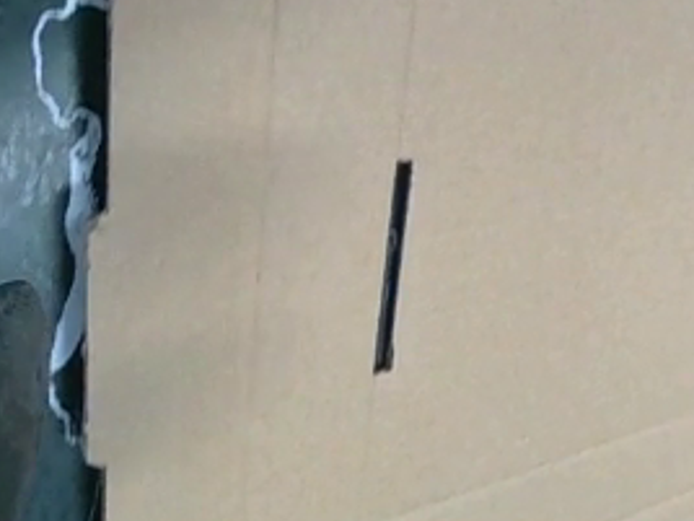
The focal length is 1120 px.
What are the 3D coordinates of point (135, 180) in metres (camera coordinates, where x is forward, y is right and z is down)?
(0.194, -0.036, -0.014)

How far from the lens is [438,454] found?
269mm

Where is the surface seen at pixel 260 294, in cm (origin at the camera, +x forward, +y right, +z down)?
(22.1, -1.7, 0.6)

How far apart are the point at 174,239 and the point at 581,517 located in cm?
16.2

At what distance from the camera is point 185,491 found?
0.753ft

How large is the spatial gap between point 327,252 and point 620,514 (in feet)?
0.477

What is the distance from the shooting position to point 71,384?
0.686ft

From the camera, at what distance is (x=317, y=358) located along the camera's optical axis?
0.236 m

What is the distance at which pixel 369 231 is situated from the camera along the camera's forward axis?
0.229 m

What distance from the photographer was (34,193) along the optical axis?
7.50 inches

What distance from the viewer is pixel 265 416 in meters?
0.234

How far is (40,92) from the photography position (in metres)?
0.184

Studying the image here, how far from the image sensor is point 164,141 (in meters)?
0.194

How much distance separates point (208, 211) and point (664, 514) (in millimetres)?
193

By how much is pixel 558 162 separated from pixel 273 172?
0.074m

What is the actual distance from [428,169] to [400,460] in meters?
0.071

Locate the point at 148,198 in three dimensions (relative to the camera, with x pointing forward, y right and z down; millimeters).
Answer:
(197, -34, -11)

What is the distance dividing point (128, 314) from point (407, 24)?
7.6 centimetres
